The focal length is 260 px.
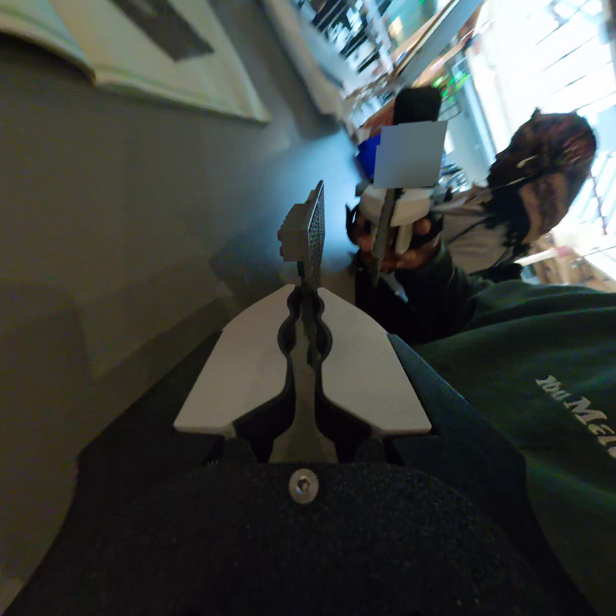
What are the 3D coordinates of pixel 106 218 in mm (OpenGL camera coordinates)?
(-106, 47, -136)

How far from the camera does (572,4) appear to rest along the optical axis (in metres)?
3.511

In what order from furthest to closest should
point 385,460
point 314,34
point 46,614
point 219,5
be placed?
1. point 314,34
2. point 219,5
3. point 385,460
4. point 46,614

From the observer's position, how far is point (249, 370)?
3.08 inches

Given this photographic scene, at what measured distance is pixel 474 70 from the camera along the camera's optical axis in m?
4.609

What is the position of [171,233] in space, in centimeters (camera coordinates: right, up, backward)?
(-8.6, 4.7, -16.3)

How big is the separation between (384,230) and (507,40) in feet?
21.985

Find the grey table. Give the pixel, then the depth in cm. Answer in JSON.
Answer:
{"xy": [100, 200], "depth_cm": 13.7}

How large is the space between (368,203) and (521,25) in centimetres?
660.0

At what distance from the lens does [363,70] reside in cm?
401.9

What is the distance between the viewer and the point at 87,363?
0.368ft

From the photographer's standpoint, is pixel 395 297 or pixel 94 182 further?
pixel 395 297

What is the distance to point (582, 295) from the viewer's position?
0.304 metres

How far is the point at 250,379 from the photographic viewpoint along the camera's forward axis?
76mm

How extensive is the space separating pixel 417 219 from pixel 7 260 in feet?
0.832

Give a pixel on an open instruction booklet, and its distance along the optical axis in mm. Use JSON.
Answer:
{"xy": [133, 50], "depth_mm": 177}

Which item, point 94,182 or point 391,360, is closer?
point 391,360

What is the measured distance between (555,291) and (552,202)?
62.1cm

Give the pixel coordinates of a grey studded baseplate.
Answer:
(316, 233)

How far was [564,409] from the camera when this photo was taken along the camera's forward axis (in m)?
0.206
